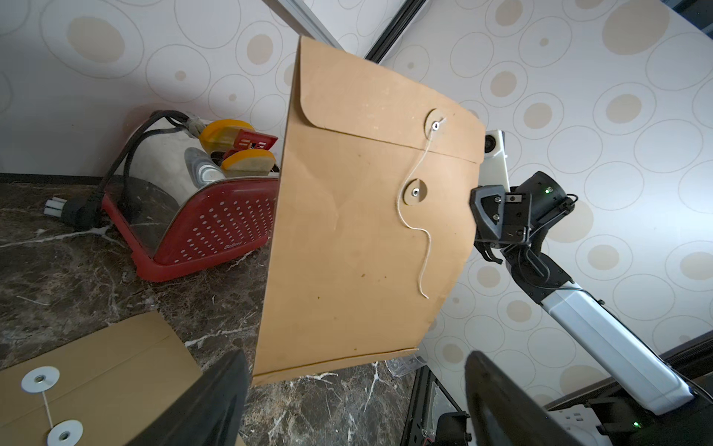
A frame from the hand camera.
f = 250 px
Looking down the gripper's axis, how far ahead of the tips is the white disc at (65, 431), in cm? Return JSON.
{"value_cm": 7.1}

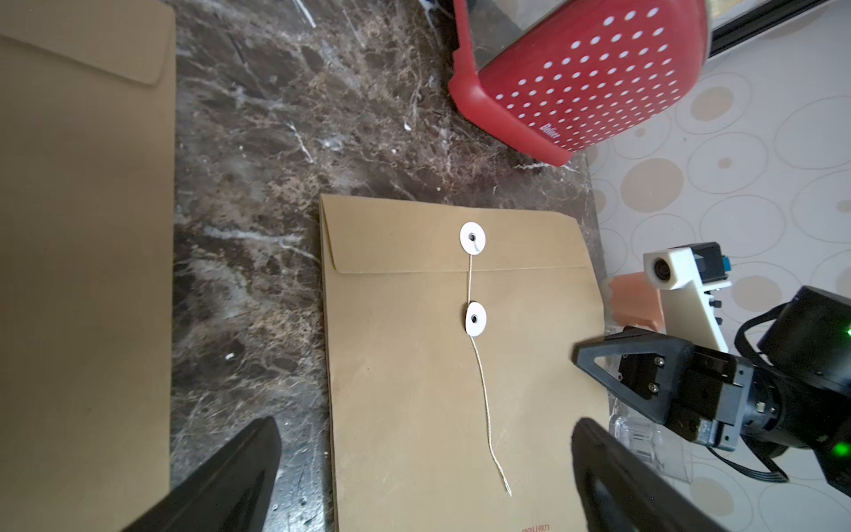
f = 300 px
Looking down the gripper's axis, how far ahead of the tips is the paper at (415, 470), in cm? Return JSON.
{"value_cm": 5.1}

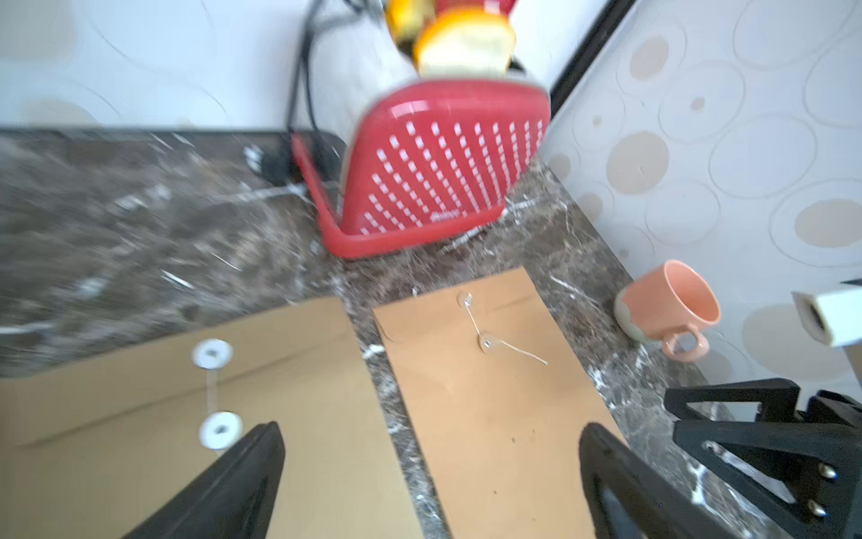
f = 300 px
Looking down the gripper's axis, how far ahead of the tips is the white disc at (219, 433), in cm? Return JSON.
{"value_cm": 9.6}

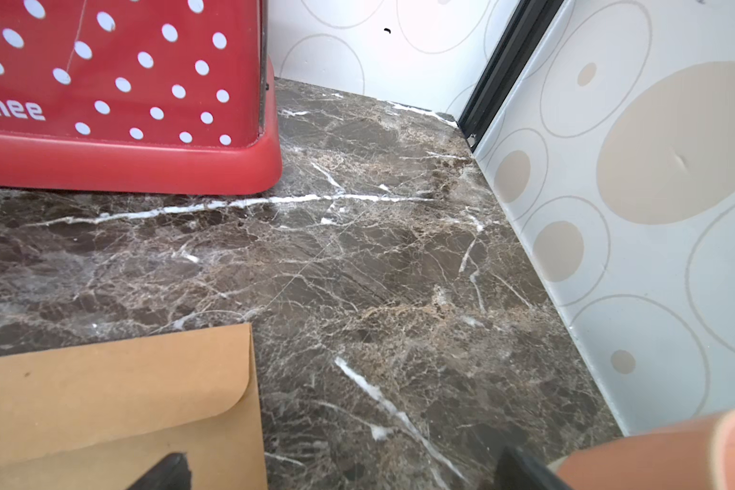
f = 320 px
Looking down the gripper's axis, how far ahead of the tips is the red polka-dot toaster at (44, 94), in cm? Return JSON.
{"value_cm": 10.7}

